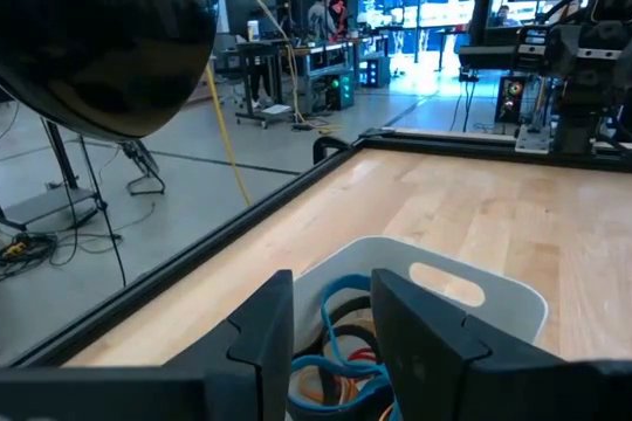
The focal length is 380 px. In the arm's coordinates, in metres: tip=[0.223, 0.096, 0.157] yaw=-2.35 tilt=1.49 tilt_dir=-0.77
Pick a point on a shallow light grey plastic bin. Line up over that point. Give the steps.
Shallow light grey plastic bin: pixel (514, 310)
Going straight down, the gripper lands: below the picture
Gap right in the picture ≈ 0.127 m
Gap up in the picture ≈ 0.105 m
Picture right, in the arm's axes = (cos(yaw), sin(yaw)) = (cos(-2.35), sin(-2.35)) = (-0.703, -0.711)
Picture up, in the arm's axes = (-sin(yaw), cos(yaw)) = (0.711, -0.703)
Move = gap right × picture right + gap up × picture up = 0.127 × (-0.703, -0.711) + 0.105 × (0.711, -0.703) = (-0.015, -0.164) m
New position = tip + move = (0.223, 0.096) + (-0.015, -0.164) = (0.208, -0.068) m
Length of the move = √((-0.015)² + (-0.164)²) = 0.165 m
Lined up to begin with (within 0.02 m)? 0.165 ≥ 0.02, so no
